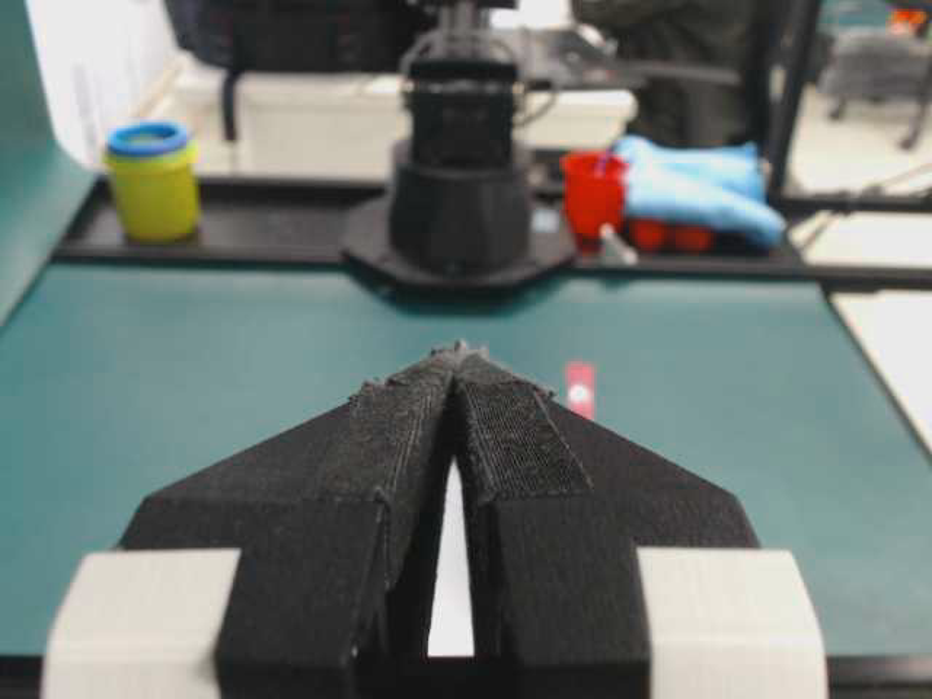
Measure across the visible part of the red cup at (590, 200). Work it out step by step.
Real span ≈ 5.7 cm
Edges: (564, 200), (622, 200)
Span in the image = 622 − 564 = 58 px
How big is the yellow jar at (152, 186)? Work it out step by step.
Real span ≈ 11.4 cm
Edges: (149, 123), (155, 244)
Span in the image = √((155 − 149)² + (244 − 123)²) = 121 px
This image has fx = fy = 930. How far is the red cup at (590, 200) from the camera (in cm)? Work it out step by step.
Distance = focal length × real span / span in the image = 930 × 5.7 / 58 = 91.4 cm
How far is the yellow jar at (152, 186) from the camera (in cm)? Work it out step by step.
Distance = focal length × real span / span in the image = 930 × 11.4 / 121 = 87.6 cm
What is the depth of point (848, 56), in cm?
351.2
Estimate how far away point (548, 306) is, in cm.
76.2
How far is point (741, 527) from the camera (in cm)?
6.1
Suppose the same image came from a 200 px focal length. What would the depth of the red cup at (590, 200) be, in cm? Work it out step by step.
Distance = focal length × real span / span in the image = 200 × 5.7 / 58 = 19.7 cm
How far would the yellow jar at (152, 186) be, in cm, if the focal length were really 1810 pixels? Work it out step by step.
Distance = focal length × real span / span in the image = 1810 × 11.4 / 121 = 170.5 cm
